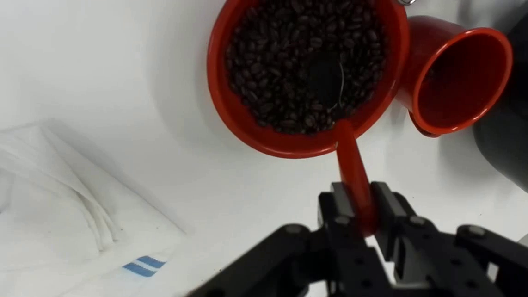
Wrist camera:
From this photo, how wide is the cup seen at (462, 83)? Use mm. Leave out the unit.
90

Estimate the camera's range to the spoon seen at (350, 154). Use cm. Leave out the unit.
17.8

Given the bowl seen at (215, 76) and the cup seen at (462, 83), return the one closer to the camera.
bowl

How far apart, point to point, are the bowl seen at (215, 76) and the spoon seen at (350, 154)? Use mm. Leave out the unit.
129

